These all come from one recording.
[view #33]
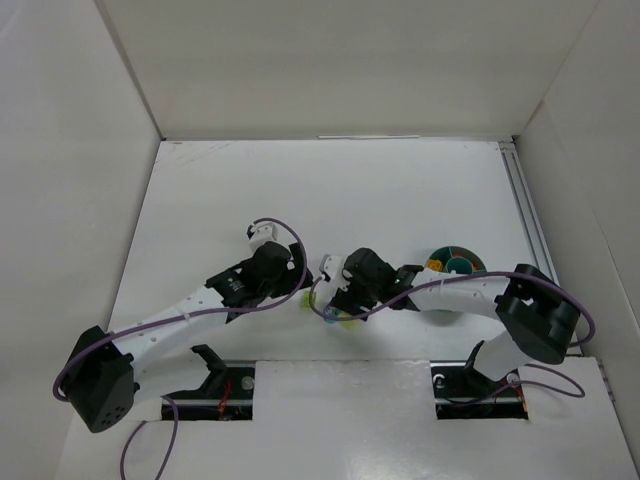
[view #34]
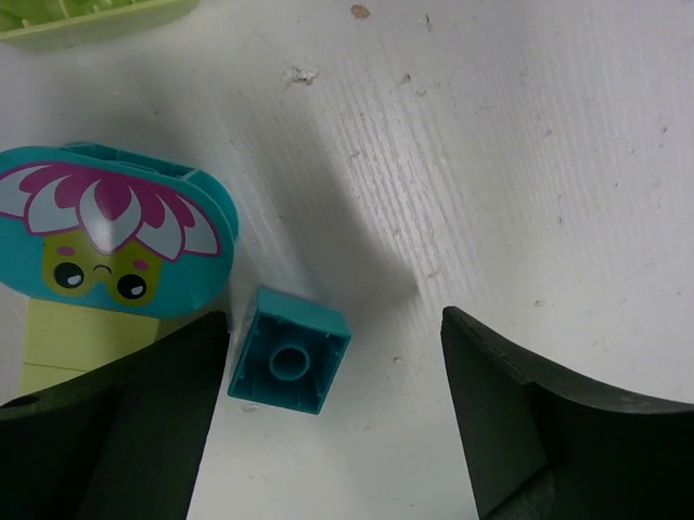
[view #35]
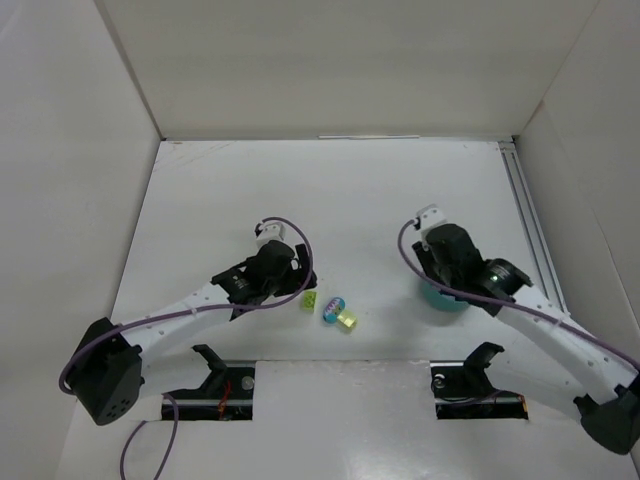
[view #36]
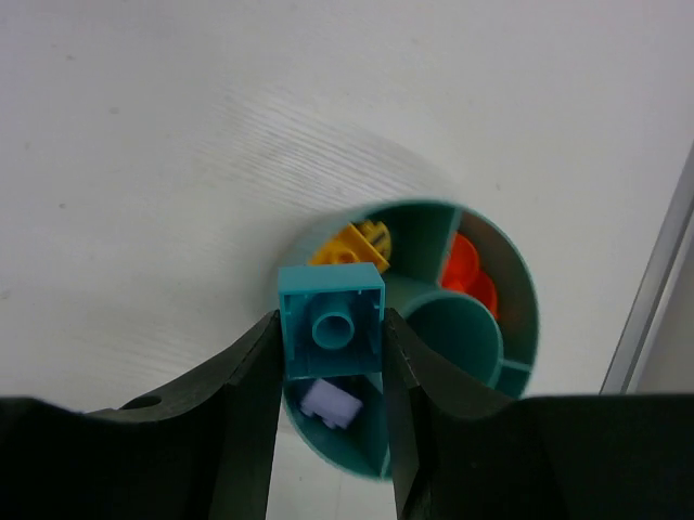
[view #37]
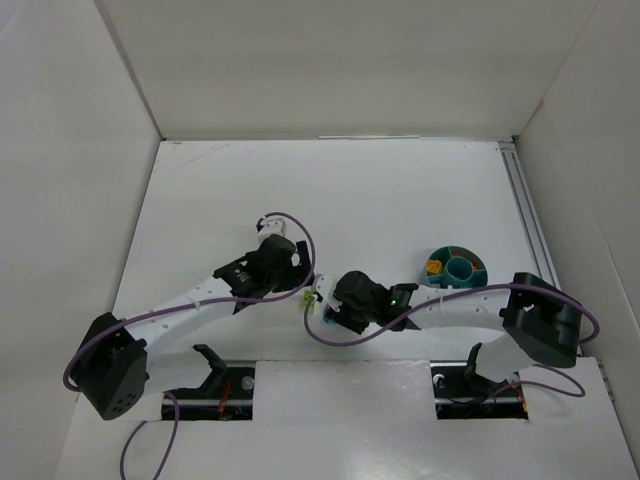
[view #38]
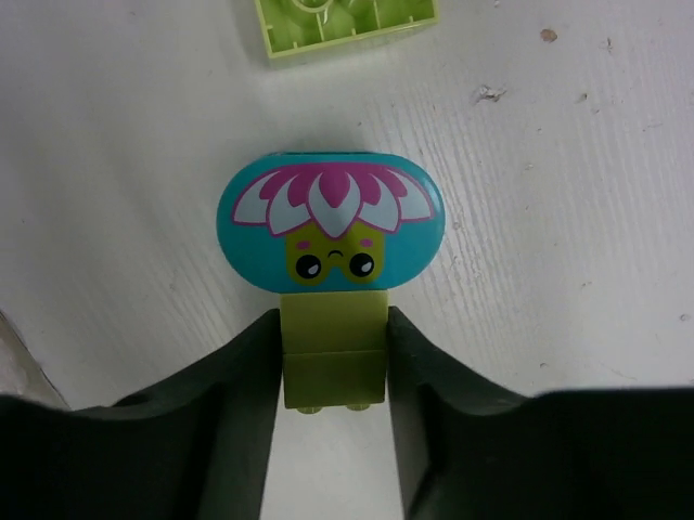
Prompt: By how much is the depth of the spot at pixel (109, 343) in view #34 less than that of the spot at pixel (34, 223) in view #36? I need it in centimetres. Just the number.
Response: 13.0

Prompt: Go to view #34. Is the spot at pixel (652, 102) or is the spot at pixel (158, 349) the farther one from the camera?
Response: spot at pixel (652, 102)

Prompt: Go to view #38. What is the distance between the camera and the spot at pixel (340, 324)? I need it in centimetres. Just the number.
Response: 12.7

